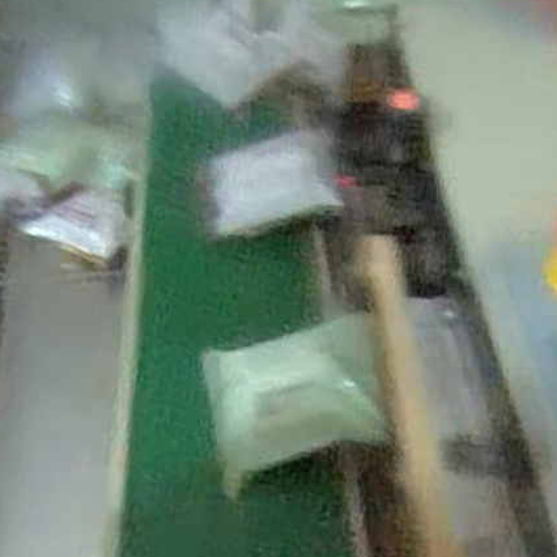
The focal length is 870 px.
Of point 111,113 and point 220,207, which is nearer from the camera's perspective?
point 220,207

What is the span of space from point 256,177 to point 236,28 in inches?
10.19

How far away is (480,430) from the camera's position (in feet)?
1.534

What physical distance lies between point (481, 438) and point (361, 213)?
0.277m

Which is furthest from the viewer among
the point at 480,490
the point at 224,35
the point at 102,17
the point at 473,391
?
the point at 102,17

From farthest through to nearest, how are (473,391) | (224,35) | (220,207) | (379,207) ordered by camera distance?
(224,35)
(220,207)
(379,207)
(473,391)

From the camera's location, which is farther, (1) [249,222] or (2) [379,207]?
(1) [249,222]

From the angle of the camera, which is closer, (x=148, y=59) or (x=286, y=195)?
(x=286, y=195)

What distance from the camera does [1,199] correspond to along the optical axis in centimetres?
96.6

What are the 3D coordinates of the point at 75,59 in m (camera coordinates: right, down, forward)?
(-0.240, -0.259, 1.041)

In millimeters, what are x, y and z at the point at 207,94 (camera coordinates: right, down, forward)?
(-75, -194, 925)

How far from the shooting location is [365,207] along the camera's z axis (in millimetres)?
686

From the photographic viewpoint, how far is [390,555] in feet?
1.691

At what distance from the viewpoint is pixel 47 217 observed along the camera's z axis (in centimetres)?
93.6

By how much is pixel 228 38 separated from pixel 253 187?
0.259 meters

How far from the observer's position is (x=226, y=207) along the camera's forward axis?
744mm

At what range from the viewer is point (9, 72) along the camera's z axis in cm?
109.6

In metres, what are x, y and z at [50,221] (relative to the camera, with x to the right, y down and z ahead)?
(-0.241, -0.060, 0.931)

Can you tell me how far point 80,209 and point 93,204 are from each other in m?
0.016

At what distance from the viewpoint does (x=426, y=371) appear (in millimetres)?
520

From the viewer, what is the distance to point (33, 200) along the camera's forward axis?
37.71 inches

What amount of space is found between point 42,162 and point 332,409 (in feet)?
1.864

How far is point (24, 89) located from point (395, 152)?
600mm
